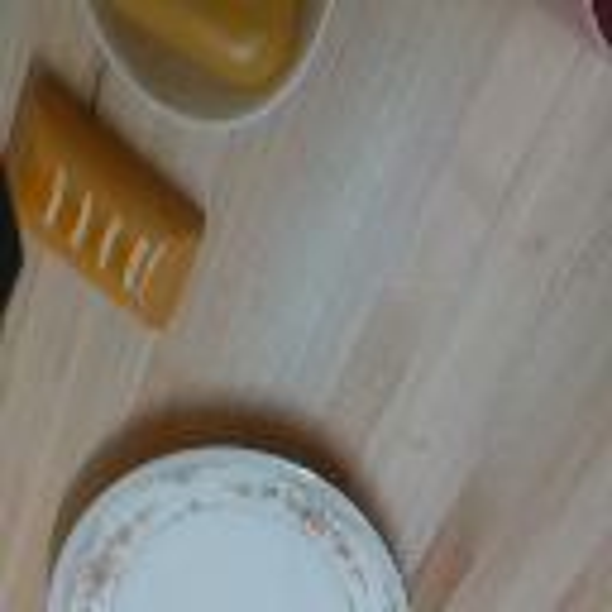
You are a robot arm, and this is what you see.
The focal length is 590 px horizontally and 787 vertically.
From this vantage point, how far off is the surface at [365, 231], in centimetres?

32.3 centimeters.

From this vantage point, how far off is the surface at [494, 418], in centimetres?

36.6 centimeters.

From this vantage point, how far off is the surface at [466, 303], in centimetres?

33.8 centimeters.

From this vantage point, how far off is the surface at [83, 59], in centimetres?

29.4 centimeters.

